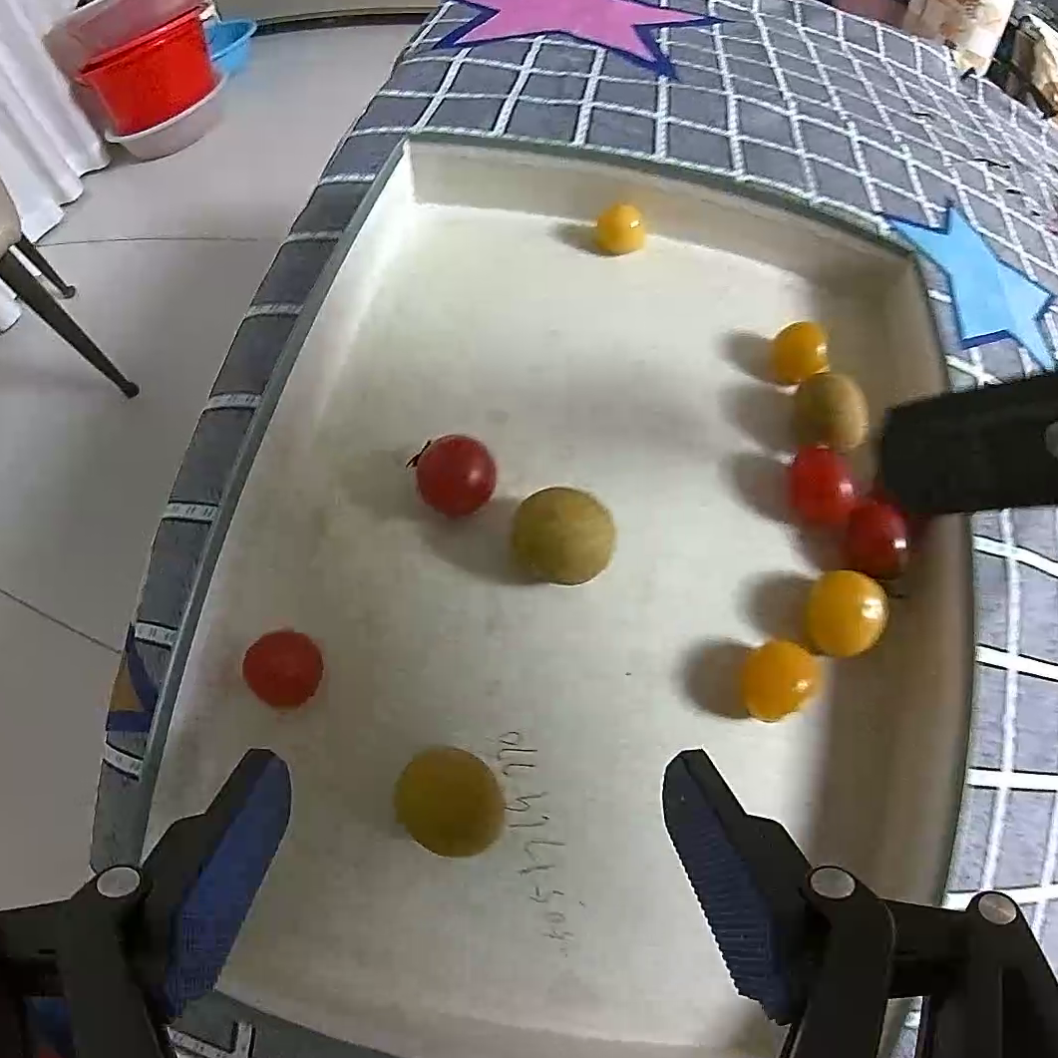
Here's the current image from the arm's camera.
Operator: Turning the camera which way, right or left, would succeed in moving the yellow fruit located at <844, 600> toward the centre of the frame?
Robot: right
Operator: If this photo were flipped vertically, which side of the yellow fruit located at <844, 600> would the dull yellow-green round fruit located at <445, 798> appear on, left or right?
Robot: left
